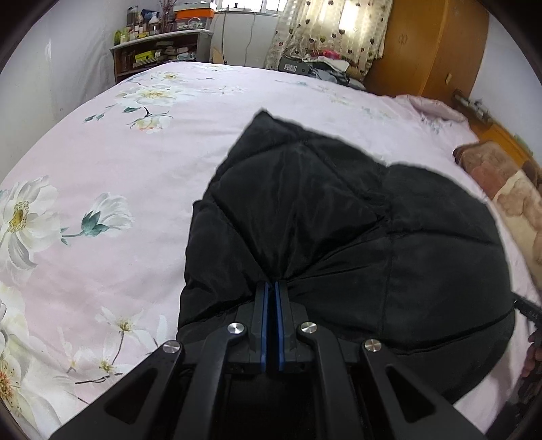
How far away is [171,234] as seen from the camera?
170 millimetres

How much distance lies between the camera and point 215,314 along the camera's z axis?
11.2 centimetres

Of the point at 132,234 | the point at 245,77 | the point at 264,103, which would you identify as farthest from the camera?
the point at 245,77

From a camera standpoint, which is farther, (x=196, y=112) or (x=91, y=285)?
(x=196, y=112)

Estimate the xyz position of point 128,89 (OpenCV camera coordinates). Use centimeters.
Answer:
(-34.7, -35.8, 33.8)

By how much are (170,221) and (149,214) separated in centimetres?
2.5

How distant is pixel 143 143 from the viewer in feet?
0.762

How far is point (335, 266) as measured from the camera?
0.139 m

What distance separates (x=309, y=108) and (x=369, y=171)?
360mm

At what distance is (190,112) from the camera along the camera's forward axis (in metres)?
0.310

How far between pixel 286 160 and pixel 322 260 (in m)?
0.083

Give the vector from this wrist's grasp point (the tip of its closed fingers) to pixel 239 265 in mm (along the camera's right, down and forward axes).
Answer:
(-16, -15, -7)

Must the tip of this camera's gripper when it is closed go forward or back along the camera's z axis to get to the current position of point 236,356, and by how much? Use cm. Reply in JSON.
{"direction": "back", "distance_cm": 6.6}

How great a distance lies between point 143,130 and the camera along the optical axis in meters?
0.250

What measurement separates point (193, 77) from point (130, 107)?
313mm

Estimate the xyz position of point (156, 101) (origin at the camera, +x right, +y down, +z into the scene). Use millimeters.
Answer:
(-227, -272, 320)

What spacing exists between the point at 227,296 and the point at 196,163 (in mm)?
179

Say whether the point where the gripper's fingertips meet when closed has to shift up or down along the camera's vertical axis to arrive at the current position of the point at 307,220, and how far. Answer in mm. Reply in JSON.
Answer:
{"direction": "up", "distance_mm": 43}

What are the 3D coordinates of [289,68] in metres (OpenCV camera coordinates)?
(0.165, -1.208, 1.173)

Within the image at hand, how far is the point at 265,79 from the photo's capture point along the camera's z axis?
59.7 cm

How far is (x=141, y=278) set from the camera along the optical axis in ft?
0.467

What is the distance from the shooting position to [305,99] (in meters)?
0.494

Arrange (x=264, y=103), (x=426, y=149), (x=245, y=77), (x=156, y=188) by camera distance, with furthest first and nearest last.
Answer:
(x=245, y=77) → (x=426, y=149) → (x=264, y=103) → (x=156, y=188)

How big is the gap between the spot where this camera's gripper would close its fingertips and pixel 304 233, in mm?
43

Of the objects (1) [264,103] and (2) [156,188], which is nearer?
(2) [156,188]

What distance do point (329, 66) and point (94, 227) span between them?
1669 millimetres

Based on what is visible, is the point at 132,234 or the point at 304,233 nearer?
the point at 304,233
